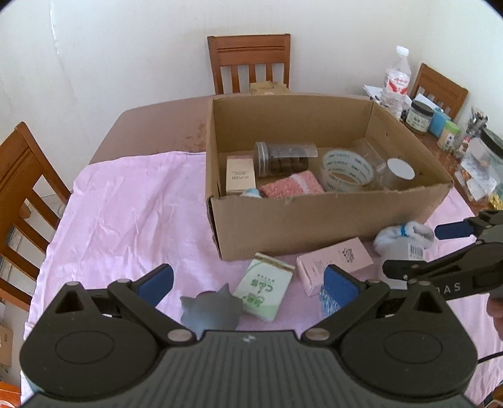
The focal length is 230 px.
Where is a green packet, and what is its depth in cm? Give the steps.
Pixel: (261, 291)
Endpoints: (243, 278), (284, 295)
Span in the image = √((284 - 243)² + (295 - 278)²) = 44 px
Physical span ≈ 4.4 cm
Distance = focal length · physical span / span in the image = 230 · 4.4 / 44 = 23.0 cm
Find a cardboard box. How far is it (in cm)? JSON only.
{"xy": [247, 225], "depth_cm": 20.9}
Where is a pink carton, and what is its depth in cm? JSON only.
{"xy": [350, 255], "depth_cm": 23.0}
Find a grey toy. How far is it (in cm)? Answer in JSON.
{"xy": [213, 310], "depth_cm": 18.7}
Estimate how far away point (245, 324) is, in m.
0.21
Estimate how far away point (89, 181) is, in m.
0.36
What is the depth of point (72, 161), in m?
1.16
